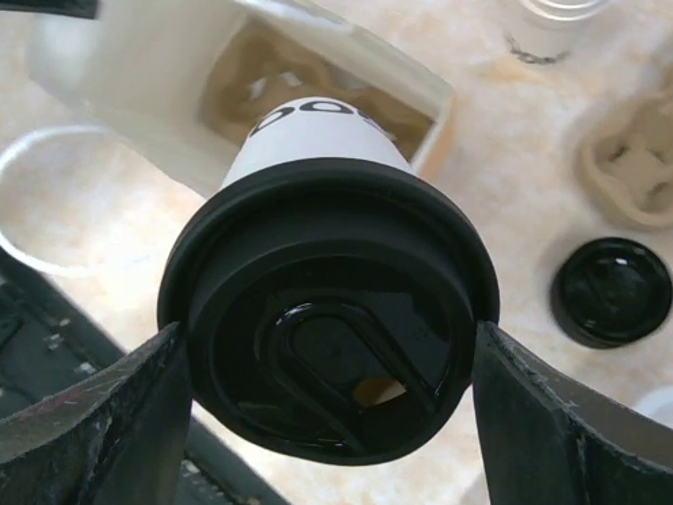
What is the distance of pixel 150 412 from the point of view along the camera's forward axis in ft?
0.343

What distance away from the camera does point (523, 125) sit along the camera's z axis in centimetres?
57.4

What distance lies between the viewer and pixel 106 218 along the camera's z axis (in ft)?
1.987

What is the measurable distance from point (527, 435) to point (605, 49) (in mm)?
588

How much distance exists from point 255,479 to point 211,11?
1.317 ft

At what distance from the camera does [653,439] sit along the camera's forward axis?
0.077m

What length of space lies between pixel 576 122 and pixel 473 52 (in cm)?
12.6

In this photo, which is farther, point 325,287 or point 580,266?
point 580,266

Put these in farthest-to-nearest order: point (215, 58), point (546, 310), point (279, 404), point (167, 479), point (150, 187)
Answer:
point (150, 187) → point (546, 310) → point (215, 58) → point (279, 404) → point (167, 479)

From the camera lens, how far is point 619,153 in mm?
523

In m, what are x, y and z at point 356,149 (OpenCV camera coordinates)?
(0.006, -0.027, 0.155)

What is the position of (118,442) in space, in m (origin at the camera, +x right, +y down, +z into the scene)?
(-0.033, 0.029, 0.090)

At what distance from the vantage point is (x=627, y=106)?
1.636ft

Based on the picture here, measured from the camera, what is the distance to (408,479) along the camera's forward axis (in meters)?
0.521

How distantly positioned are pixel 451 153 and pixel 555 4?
6.49 inches

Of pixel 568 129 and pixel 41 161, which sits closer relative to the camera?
pixel 568 129

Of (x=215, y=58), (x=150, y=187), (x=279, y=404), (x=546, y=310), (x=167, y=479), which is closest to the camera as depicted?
(x=167, y=479)

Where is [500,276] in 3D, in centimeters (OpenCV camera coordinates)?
(15.5, 2.3, 54.7)

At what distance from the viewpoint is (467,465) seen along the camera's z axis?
1.697 feet

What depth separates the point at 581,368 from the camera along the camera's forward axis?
0.523 metres

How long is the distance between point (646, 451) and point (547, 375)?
0.034 m

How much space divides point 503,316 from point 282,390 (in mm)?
431

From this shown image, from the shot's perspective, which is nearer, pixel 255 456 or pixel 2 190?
pixel 255 456
